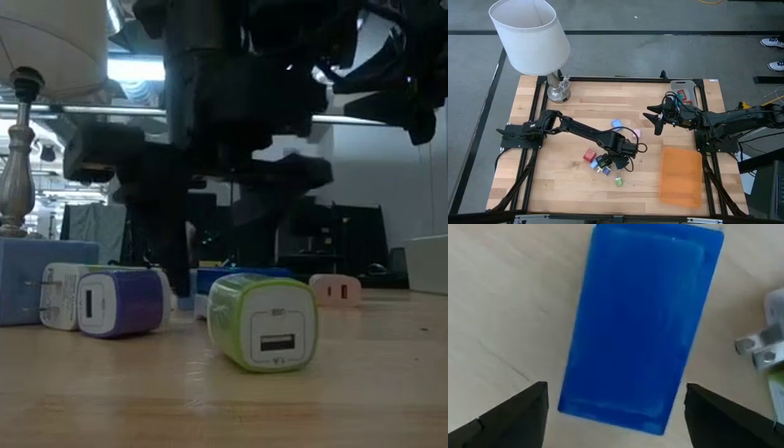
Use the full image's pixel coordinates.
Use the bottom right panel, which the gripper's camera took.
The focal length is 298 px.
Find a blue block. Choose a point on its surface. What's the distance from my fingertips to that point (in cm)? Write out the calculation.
Where the fingertips would meet: pixel (615, 395), depth ≈ 11.0 cm
Blue block: pixel (644, 318), depth ≈ 8.4 cm
Forward = object depth - fingertip depth = 8.4 - 11.0 = -2.6 cm
Right of the fingertips ≈ 0.6 cm
Down from the fingertips ≈ -2.6 cm
Distance = √(forward² + right² + down²) = √((-2.6)² + 0.6² + (-2.6)²) = 3.7 cm
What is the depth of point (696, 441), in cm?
9.5
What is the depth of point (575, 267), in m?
0.113
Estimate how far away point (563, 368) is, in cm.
12.2
